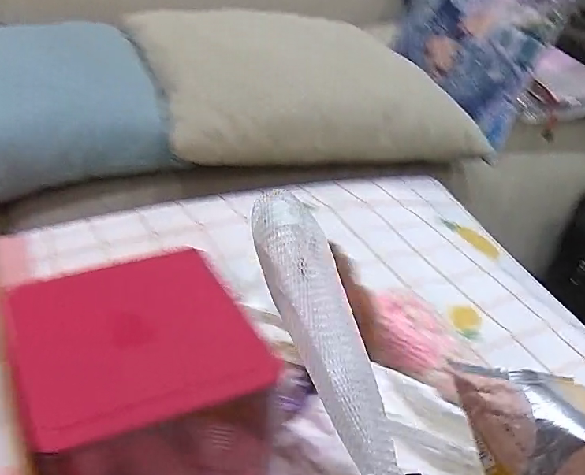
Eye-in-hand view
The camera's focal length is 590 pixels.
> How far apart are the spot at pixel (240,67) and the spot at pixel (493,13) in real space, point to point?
45.7 cm.
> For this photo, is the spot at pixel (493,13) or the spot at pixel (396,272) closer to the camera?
The spot at pixel (396,272).
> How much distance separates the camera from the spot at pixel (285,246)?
15.5 cm.
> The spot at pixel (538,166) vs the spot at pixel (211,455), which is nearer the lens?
The spot at pixel (211,455).
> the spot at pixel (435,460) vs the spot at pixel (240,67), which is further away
The spot at pixel (240,67).
